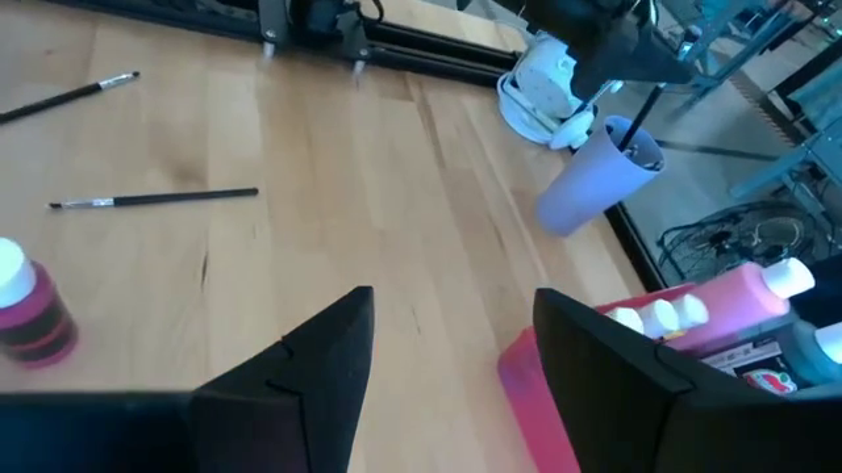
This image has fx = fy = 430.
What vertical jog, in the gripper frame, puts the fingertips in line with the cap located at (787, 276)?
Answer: 98mm down
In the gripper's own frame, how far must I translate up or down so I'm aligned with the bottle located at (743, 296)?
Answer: 120mm down
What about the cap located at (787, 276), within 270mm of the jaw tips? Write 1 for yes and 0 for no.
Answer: 0
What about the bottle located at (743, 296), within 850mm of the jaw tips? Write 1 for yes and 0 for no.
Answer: 1
